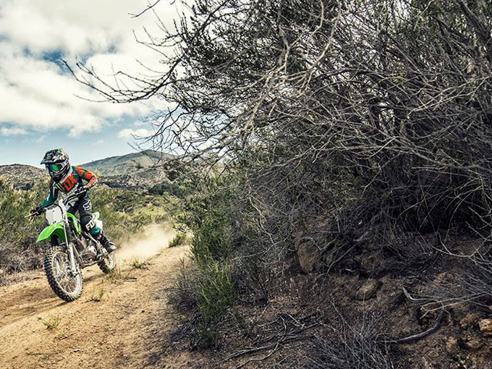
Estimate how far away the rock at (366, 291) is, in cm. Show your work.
Opposite edges: (378, 279), (358, 300)
Physical size ≈ 24.0 cm
Size in pixels = √((378 − 358)² + (300 − 279)²) = 29 px
Focal length ≈ 330 px
Distance from the camera = focal length × physical size ÷ size in pixels = 330 × 24.0 ÷ 29 = 273.1 cm
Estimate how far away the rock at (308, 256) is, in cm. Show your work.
Opposite edges: (308, 240), (308, 273)
Physical size ≈ 37.3 cm
Size in pixels = 273 − 240 = 33 px
Distance from the camera = focal length × physical size ÷ size in pixels = 330 × 37.3 ÷ 33 = 373.0 cm
